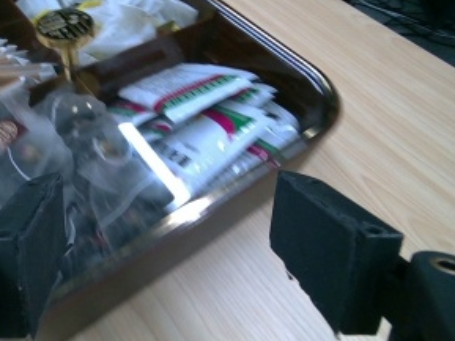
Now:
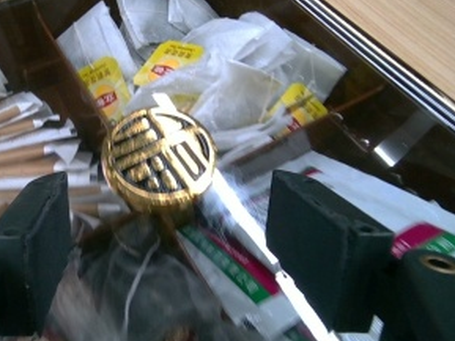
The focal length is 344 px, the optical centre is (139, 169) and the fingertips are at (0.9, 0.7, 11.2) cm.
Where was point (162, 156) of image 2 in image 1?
[67, 27]
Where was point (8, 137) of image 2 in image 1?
out of view
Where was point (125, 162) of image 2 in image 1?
[47, 30]
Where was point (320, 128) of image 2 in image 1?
[178, 40]
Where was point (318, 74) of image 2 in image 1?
[182, 15]
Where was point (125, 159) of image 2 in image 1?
[47, 28]
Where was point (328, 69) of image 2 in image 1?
[187, 12]
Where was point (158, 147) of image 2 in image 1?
[65, 24]
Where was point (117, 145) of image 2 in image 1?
[44, 23]
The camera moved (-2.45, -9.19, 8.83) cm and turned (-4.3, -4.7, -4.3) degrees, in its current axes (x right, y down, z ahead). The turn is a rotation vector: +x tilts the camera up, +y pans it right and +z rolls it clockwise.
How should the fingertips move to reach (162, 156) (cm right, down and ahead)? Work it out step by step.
Match in image 1: (67, 27)
Lens distortion: small
With the camera's turn undone = (67, 27) rotated by (4.3, 4.7, 4.3) degrees = (106, -6)
Shift in y = -6 - 156 = -162 px
Pixels from centre = -6 - 169 = -175 px
Depth = (focal length * move down - pixels from centre * move ahead) / shift = (344 * (-9.19) - (-175) * 8.83) / (-162) = (-3161.36 - (-1545.25)) / (-162) = -1616.11 / (-162) = 10.0 cm
Right of the camera = (x - centre x) * depth / focal length = (162 - 139) * 10.0 / 344 = 0.7 cm
Down from the camera = (y - centre y) * depth / focal length = (156 - 169) * 10.0 / 344 = -0.4 cm
From the fingertips = (right, down, depth) - fingertips = (0.7, -0.4, 10.0) - (0.9, 0.7, 11.2) = (-0.2, -1.1, -1.2) cm
Would the fingertips close on that exact spot? maybe
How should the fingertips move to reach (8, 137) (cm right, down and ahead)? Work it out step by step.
Match in image 1: out of view, so can't triangulate
Estimated depth: about 16.0 cm
Right of the camera = (x - centre x) * depth / focal length = (8 - 139) * 16.0 / 344 = -6.1 cm
Down from the camera = (y - centre y) * depth / focal length = (137 - 169) * 16.0 / 344 = -1.5 cm
From the fingertips = (right, down, depth) - fingertips = (-6.1, -1.5, 16.0) - (0.9, 0.7, 11.2) = (-7.0, -2.2, 4.8) cm
Would the fingertips close on that exact spot? no
